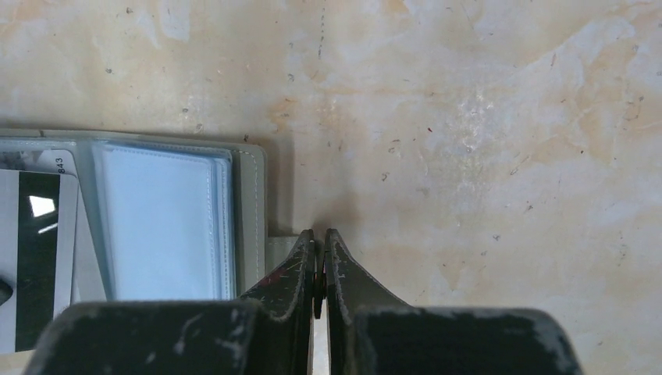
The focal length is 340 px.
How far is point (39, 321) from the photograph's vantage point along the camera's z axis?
0.480ft

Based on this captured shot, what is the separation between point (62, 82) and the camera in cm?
14.5

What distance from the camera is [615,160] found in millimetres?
131

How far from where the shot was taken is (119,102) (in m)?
0.145

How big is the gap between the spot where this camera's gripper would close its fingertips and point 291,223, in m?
0.015

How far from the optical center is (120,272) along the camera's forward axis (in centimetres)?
15.4

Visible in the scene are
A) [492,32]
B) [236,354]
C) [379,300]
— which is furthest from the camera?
[492,32]

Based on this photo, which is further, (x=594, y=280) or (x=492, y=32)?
(x=594, y=280)

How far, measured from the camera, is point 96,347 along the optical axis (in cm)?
3.0

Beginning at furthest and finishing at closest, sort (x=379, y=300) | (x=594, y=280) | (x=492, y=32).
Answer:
1. (x=594, y=280)
2. (x=492, y=32)
3. (x=379, y=300)

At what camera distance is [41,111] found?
0.150 m

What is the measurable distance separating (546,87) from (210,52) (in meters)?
0.132

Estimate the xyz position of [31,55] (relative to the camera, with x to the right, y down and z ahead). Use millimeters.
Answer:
(-129, -58, 143)

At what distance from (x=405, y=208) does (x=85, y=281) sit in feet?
0.483

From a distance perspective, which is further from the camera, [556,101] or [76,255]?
[76,255]

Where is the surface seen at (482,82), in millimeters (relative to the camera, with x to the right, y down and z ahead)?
(58, -41, 128)

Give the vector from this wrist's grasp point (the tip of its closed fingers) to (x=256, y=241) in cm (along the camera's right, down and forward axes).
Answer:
(-2.8, 0.1, -0.5)

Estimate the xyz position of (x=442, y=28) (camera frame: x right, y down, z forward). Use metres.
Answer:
(0.041, -0.060, 0.125)

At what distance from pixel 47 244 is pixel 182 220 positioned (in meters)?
0.062

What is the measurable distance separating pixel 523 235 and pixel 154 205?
0.512 ft

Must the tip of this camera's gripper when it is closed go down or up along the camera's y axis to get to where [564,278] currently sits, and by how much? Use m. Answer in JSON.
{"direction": "down", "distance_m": 0.018}

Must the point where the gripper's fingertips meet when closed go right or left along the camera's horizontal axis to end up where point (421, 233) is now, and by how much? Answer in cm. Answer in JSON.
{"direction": "right", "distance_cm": 4.3}

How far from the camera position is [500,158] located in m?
0.135

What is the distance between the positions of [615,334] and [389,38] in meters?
0.163

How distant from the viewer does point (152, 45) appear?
5.40 inches

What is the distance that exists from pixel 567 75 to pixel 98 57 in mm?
188
